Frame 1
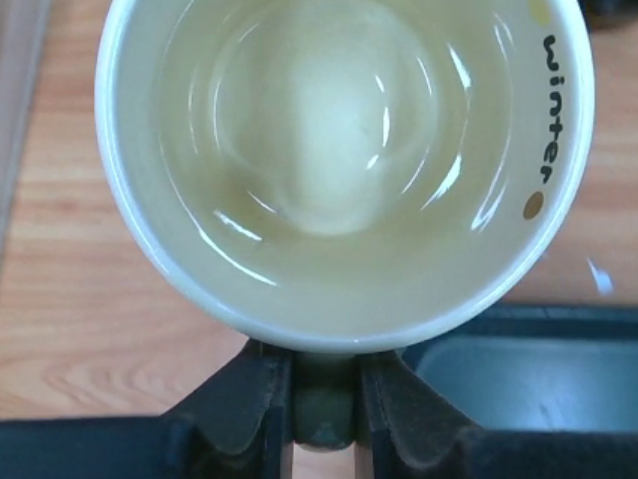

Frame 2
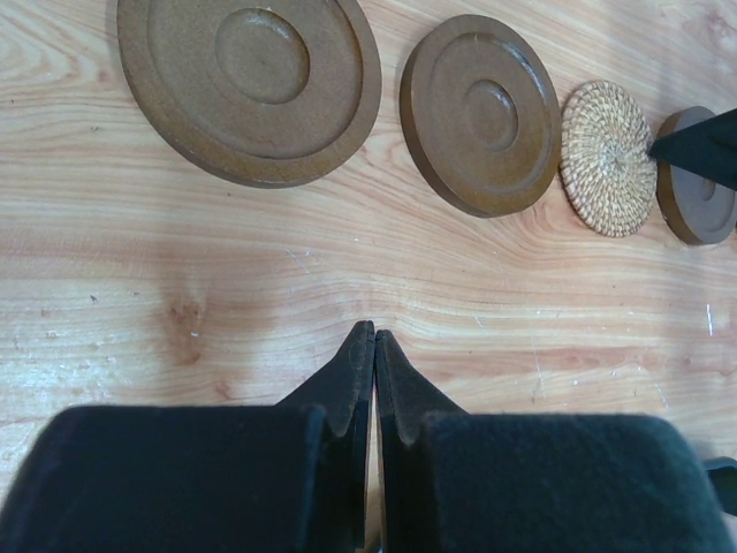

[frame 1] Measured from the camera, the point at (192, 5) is 4.4 inches away.
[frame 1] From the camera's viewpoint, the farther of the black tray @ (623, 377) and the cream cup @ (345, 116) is the black tray.
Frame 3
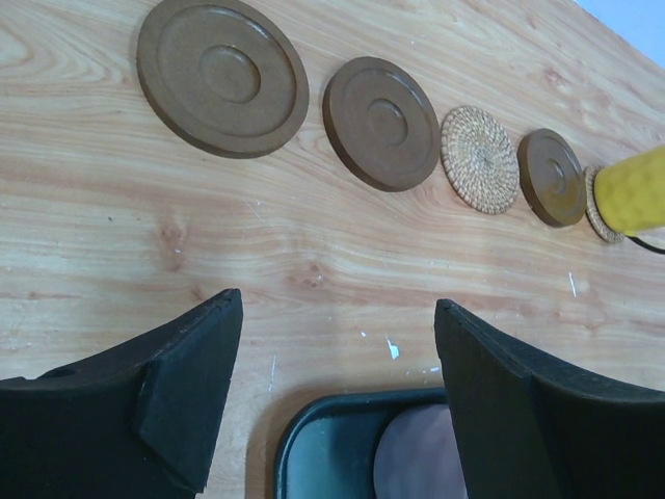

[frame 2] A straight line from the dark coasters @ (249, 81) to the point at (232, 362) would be 4.7 inches long.
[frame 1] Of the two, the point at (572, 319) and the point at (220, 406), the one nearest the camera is the point at (220, 406).
